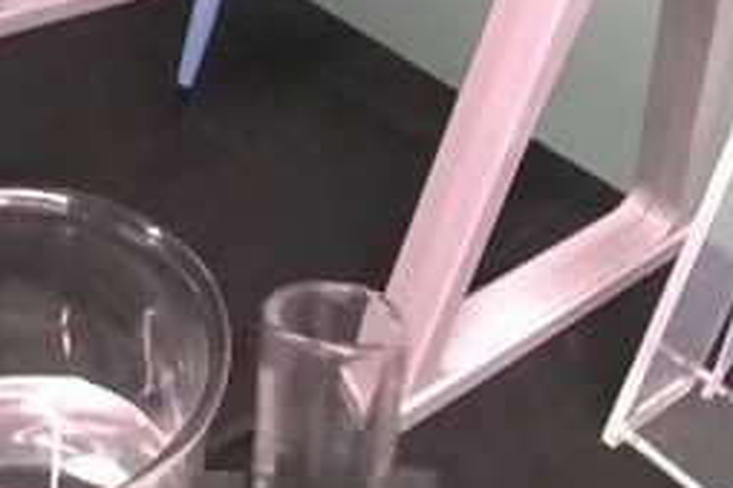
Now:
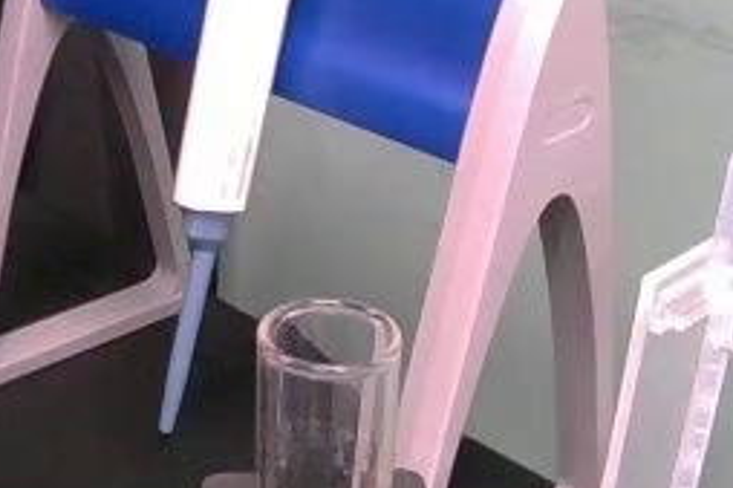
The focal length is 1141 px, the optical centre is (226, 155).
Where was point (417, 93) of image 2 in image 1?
out of view
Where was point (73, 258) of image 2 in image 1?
out of view
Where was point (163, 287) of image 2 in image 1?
out of view
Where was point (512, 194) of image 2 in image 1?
out of view
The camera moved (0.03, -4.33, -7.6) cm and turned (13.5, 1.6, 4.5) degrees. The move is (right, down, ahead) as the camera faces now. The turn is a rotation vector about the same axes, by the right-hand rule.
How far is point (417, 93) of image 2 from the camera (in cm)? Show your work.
In image 1: out of view, so can't triangulate
Depth by eye ≈ 39.2 cm
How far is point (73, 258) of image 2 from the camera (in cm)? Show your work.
In image 1: out of view, so can't triangulate
Depth by eye ≈ 74.8 cm
